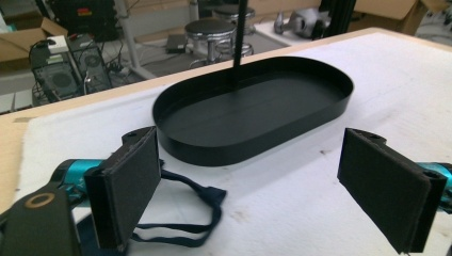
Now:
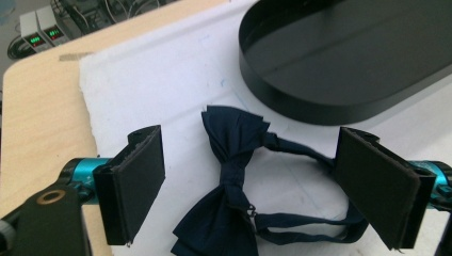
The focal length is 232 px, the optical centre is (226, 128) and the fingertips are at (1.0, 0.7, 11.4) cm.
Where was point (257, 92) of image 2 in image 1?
[164, 144]
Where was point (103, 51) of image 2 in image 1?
[54, 114]
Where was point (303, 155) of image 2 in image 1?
[179, 181]
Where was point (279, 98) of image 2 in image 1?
[178, 148]
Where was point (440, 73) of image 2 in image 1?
[296, 126]
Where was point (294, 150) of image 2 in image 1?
[173, 177]
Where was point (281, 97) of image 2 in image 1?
[180, 147]
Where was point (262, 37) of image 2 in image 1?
[181, 108]
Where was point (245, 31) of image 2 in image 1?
[164, 104]
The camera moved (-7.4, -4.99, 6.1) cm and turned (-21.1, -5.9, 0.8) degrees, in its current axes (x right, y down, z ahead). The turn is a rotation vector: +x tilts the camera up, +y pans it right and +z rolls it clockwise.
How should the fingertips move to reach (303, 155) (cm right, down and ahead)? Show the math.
Match in image 1: (179, 181)
Lens distortion: small
Corrected for the turn = (179, 181) rotated by (21.1, 5.9, -0.8) degrees = (204, 95)
Shift in x = 204 - 303 = -99 px
Pixels from centre = 204 - 226 = -22 px
Depth = (focal length · move right - pixels from centre · move ahead) / shift = (232 · (-7.4) - (-22) · 6.1) / (-99) = (-1716.8 - (-134.2)) / (-99) = -1582.6 / (-99) = 16.0 cm
Right of the camera = (x - centre x) · depth / focal length = (303 - 226) · 16.0 / 232 = 5.3 cm
Down from the camera = (y - centre y) · depth / focal length = (155 - 128) · 16.0 / 232 = 1.9 cm
Offset = (right, down, depth) - fingertips = (5.3, 1.9, 16.0) - (1.0, 0.7, 11.4) = (4.3, 1.2, 4.6) cm
Between the fingers? no
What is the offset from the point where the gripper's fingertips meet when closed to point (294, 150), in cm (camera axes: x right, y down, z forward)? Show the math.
Match in image 1: (173, 177)
Lens distortion: small
Corrected for the turn = (173, 177) rotated by (21.1, 5.9, -0.8) degrees = (198, 91)
Shift in x = 198 - 294 = -96 px
Pixels from centre = 198 - 226 = -28 px
Depth = (focal length · move right - pixels from centre · move ahead) / shift = (232 · (-7.4) - (-28) · 6.1) / (-96) = (-1716.8 - (-170.8)) / (-96) = -1546 / (-96) = 16.1 cm
Right of the camera = (x - centre x) · depth / focal length = (294 - 226) · 16.1 / 232 = 4.7 cm
Down from the camera = (y - centre y) · depth / focal length = (150 - 128) · 16.1 / 232 = 1.5 cm
Offset = (right, down, depth) - fingertips = (4.7, 1.5, 16.1) - (1.0, 0.7, 11.4) = (3.7, 0.8, 4.7) cm
Between the fingers? no
